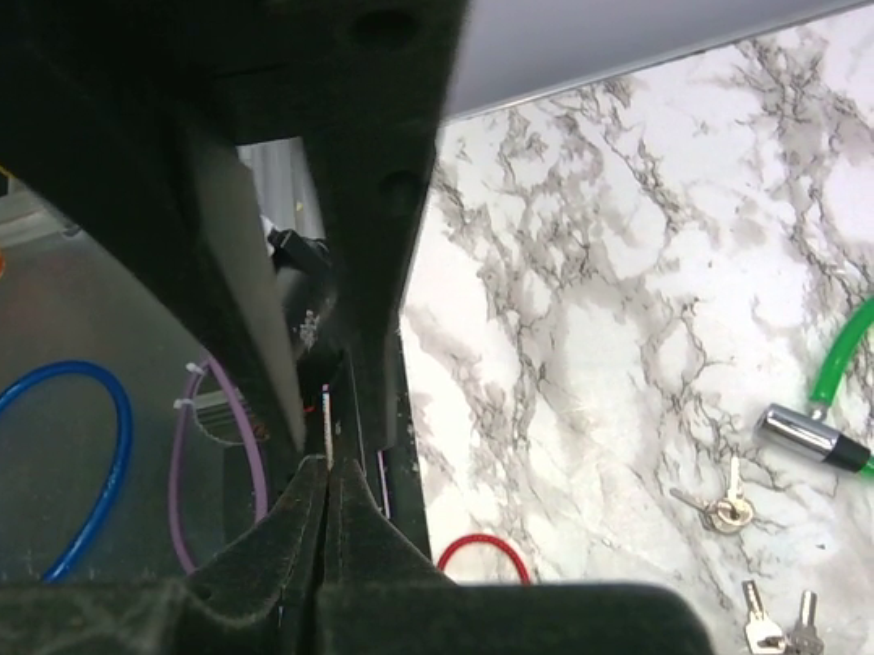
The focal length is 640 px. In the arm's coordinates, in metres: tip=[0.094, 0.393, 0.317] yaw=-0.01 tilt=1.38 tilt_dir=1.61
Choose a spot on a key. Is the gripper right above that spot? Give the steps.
Key: pixel (767, 641)
Spot straight below the gripper: (469, 637)
Error right in the picture ~ 0.168 m
Error up in the picture ~ -0.010 m
Picture right, in the arm's axes = (cos(yaw), sin(yaw)) = (cos(-0.01), sin(-0.01)) = (1.000, -0.010)
Picture up, in the arm's axes = (-sin(yaw), cos(yaw)) = (0.010, 1.000)
Move = error right * picture right + error up * picture up = 0.168 * (1.000, -0.010) + (-0.010) * (0.010, 1.000) = (0.168, -0.012) m
Target = tip + move = (0.094, 0.393) + (0.168, -0.012) = (0.262, 0.381) m
Length of the move = sqrt(0.168**2 + (-0.012)**2) = 0.168 m
Lined up (within 0.02 m)? 0.168 >= 0.02, so no
